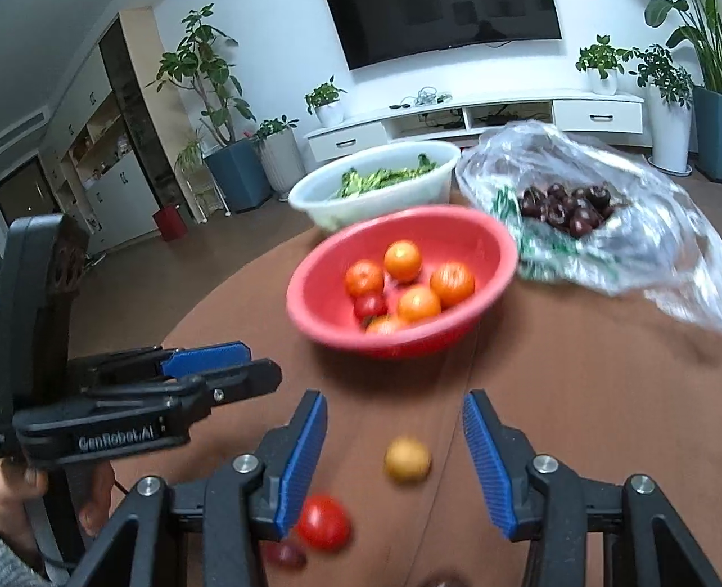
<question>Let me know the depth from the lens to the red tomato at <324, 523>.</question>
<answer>Depth: 15.5 centimetres.</answer>
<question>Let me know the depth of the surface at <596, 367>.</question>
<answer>Depth: 20.0 centimetres.</answer>
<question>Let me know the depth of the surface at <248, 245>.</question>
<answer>Depth: 198.5 centimetres.</answer>
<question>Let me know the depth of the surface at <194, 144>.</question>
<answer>Depth: 236.5 centimetres.</answer>
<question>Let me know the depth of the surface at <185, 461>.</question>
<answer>Depth: 24.7 centimetres.</answer>
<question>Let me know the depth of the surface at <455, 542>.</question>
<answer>Depth: 14.6 centimetres.</answer>
